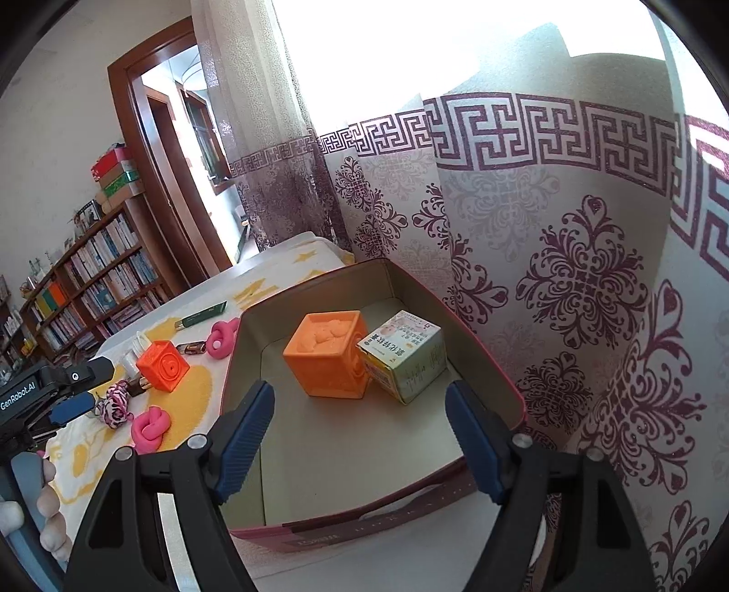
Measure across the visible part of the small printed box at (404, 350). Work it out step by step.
Physical span: about 6.1 cm
Opposite edges: (382, 323), (431, 382)
Apparent span = sqrt((431 - 382)^2 + (382 - 323)^2) = 77 px
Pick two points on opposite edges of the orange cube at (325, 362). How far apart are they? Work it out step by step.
Physical span: about 7.4 cm
Opposite edges: (323, 312), (328, 397)
Apparent span = sqrt((328 - 323)^2 + (397 - 312)^2) = 85 px
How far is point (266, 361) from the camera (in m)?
0.302
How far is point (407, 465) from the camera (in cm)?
16.6
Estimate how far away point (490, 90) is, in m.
0.107
